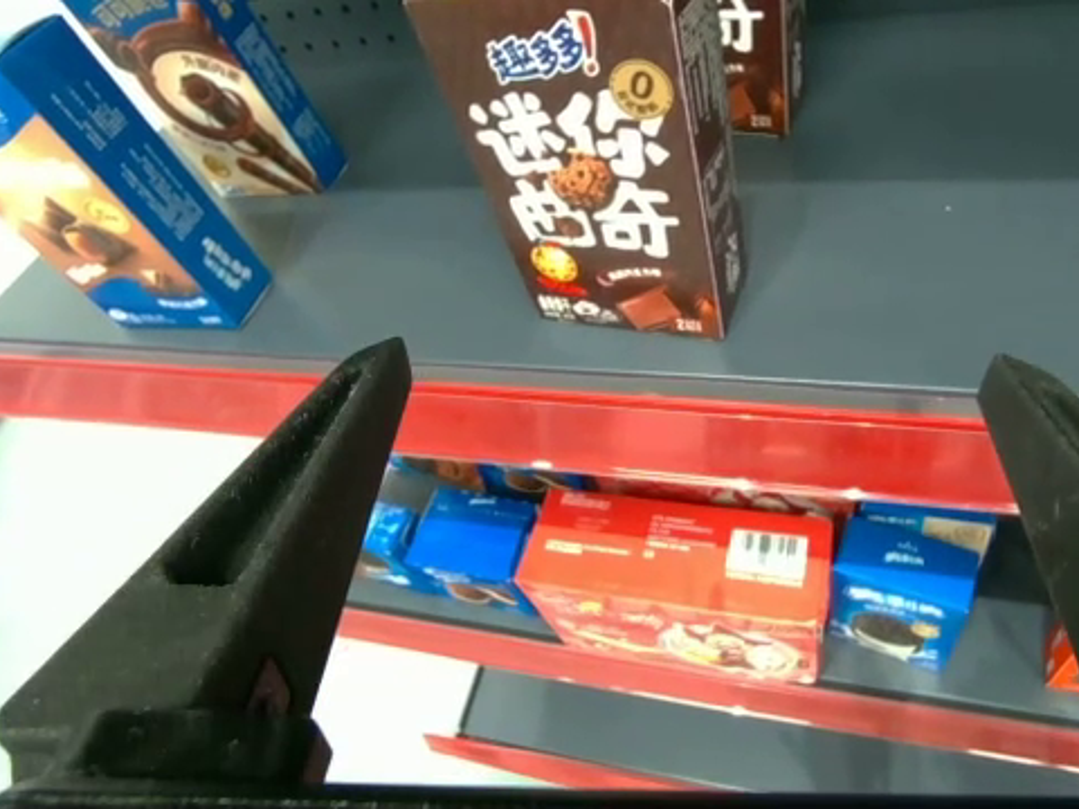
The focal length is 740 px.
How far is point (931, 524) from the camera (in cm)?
55.6
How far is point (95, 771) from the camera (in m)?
0.061
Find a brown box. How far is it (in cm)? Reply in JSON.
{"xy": [578, 79], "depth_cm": 23.6}
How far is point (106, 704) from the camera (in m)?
0.065
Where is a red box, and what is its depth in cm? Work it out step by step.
Pixel: (664, 583)
Edges: (520, 568), (829, 603)
Apparent size = sqrt((829 - 520)**2 + (603 - 568)**2) = 311 px
Real size ~ 23.7 cm
Depth = focal length * real size / apparent size = 740 * 23.7 / 311 = 56.4 cm
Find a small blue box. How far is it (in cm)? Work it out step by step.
Pixel: (902, 587)
Edges: (836, 574), (967, 614)
Apparent size = sqrt((967 - 836)**2 + (614 - 574)**2) = 137 px
Real size ~ 9.4 cm
Depth = focal length * real size / apparent size = 740 * 9.4 / 137 = 50.8 cm
